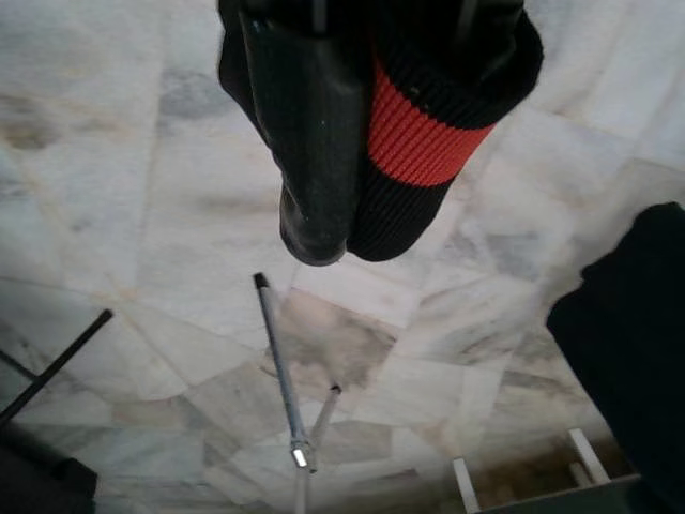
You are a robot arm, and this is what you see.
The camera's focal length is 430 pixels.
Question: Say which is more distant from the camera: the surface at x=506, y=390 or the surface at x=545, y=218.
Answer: The surface at x=506, y=390.

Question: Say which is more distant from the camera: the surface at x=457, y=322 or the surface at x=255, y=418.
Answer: The surface at x=255, y=418.

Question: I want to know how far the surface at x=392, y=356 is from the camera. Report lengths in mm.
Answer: Around 1111 millimeters.

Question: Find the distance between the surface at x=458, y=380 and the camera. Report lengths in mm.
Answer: Around 1193 millimeters.

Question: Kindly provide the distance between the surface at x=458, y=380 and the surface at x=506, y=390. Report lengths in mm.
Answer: Around 162 millimeters.

